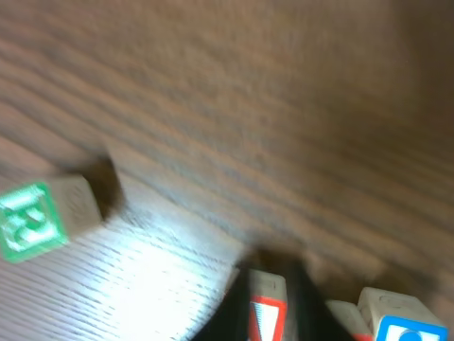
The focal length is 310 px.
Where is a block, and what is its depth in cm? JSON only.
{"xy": [45, 211], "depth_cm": 13.5}
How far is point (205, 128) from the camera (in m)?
0.163
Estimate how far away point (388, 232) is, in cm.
16.3
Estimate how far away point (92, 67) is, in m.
0.163
